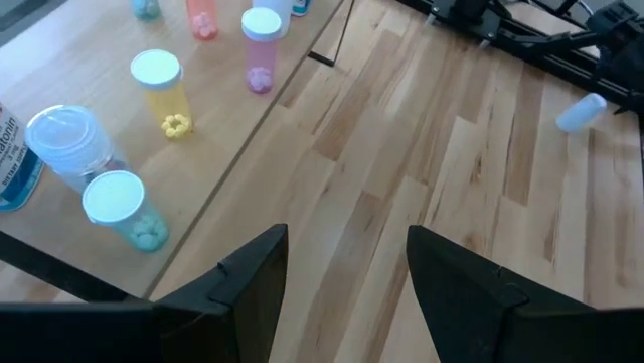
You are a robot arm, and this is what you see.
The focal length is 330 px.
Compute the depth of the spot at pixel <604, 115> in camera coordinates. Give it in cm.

56.7 cm

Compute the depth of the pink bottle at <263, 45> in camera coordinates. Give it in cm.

22.6 cm

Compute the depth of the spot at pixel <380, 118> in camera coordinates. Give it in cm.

47.2 cm

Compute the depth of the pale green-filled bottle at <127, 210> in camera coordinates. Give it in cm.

15.0 cm

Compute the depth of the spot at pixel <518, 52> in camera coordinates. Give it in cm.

58.4 cm

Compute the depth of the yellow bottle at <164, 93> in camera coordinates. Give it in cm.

19.4 cm

